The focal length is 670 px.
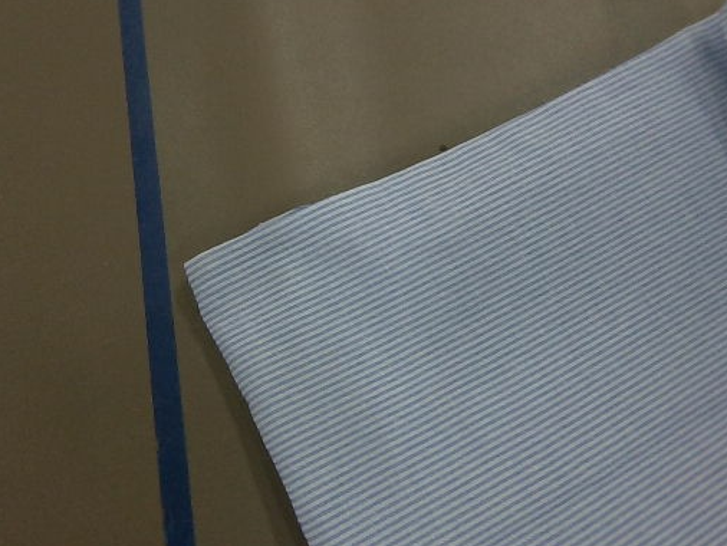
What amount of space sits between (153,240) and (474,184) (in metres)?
0.13

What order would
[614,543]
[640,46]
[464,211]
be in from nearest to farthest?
[614,543] → [464,211] → [640,46]

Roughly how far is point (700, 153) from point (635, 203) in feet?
0.13

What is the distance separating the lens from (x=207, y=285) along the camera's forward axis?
253 millimetres

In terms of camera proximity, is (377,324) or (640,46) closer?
(377,324)

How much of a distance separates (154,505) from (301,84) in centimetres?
17.3

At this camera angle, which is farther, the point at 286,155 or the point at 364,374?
the point at 286,155

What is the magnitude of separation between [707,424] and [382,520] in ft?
0.41

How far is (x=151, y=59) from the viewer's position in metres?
0.28

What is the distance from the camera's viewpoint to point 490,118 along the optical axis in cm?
28.0

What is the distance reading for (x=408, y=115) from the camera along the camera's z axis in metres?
0.28

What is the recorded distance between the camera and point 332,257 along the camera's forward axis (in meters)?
0.26

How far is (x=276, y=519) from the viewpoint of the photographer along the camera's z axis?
0.776 ft

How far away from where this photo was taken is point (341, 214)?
0.26 metres

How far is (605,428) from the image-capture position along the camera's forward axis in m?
0.24

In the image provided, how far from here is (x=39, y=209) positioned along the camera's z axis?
266 mm

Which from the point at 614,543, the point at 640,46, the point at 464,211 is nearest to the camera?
the point at 614,543

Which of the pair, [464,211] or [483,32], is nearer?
[464,211]

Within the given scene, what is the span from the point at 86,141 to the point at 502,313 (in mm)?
180

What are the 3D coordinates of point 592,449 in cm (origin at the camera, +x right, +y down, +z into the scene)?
(8.3, 6.3, 24.1)

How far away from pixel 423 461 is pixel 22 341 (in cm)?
15.4

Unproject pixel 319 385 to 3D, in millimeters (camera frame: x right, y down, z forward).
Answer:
(-16, 41, 247)

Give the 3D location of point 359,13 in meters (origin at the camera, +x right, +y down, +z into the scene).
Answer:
(-0.002, -0.115, 0.293)
